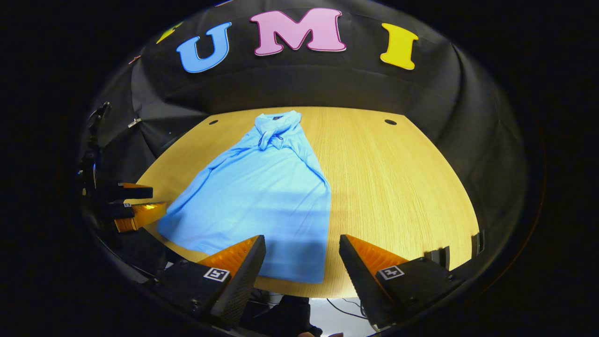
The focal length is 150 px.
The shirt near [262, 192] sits 26.5 cm from the camera.
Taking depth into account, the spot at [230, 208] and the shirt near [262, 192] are 6.8 cm apart.
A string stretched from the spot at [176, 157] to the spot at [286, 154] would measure 42.9 cm.
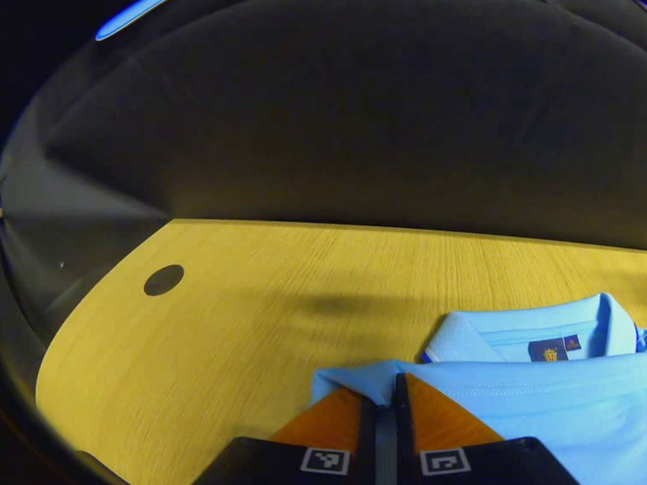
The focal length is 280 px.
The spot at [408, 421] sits 7.5 cm from the camera.
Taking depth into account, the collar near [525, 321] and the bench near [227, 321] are 22.0 cm apart.
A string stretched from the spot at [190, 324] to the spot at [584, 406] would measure 28.3 cm.
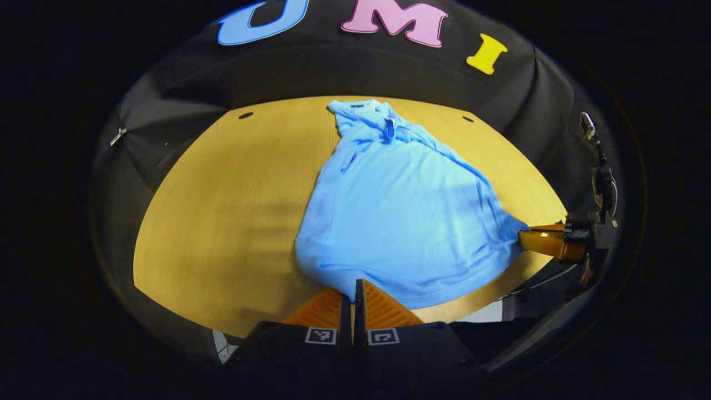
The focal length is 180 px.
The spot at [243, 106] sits 50.6 cm from the camera.
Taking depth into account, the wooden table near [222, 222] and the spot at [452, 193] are 35.1 cm apart.
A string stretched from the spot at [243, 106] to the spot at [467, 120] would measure 89.5 cm.
